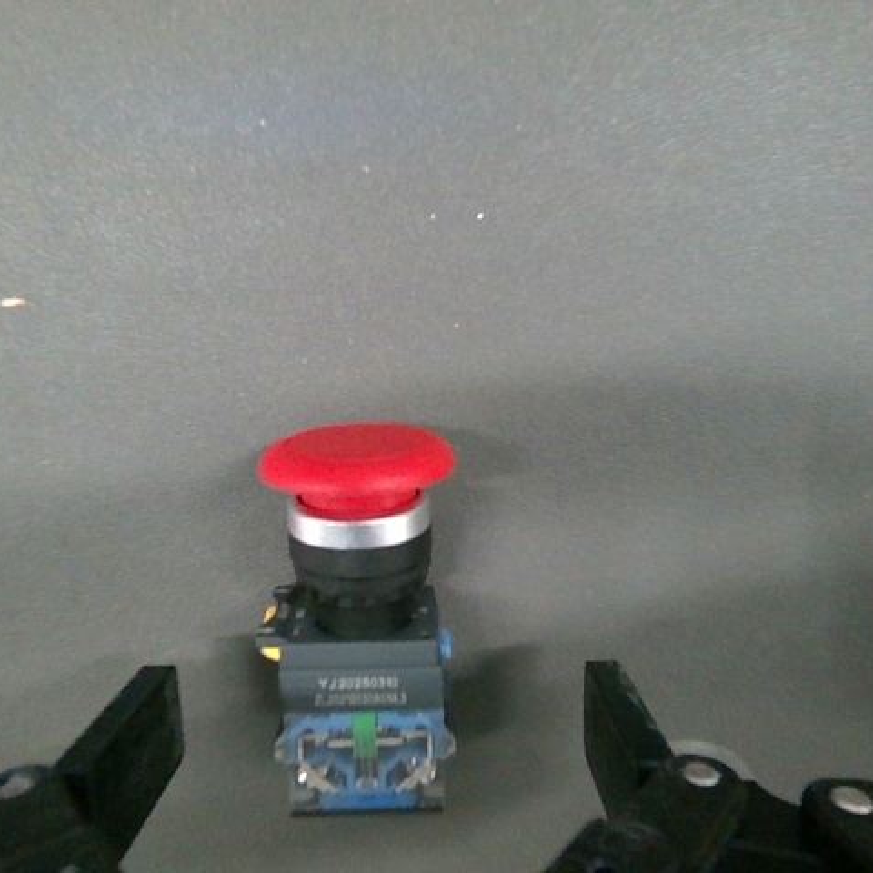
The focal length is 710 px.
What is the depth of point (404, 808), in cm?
14.7
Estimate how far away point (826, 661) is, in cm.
17.4
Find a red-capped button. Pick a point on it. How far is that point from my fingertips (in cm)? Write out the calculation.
Where the fingertips would meet: at (385, 710), depth: about 16.4 cm
Red-capped button: at (348, 471), depth: about 13.1 cm
Forward = object depth - fingertip depth = 13.1 - 16.4 = -3.3 cm
Right of the fingertips: about -0.5 cm
Down from the fingertips: about -5.7 cm
Straight-line distance = sqrt(forward^2 + right^2 + down^2) = sqrt((-3.3)^2 + (-0.5)^2 + (-5.7)^2) = 6.6 cm
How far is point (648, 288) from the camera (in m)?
0.157
